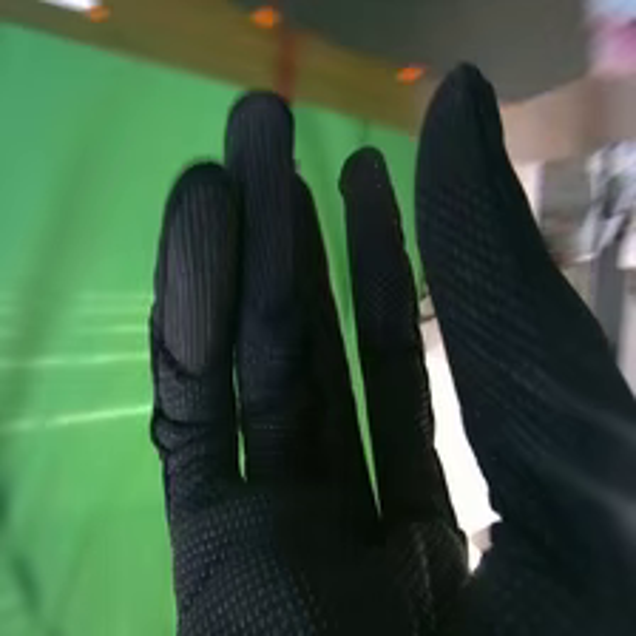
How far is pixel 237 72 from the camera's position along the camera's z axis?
0.355 m

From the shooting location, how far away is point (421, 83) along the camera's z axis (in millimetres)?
352

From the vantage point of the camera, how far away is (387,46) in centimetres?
29.9

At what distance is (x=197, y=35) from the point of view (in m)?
0.295

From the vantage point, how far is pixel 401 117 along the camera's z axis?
1.444 ft

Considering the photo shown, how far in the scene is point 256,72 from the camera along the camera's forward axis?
352 mm
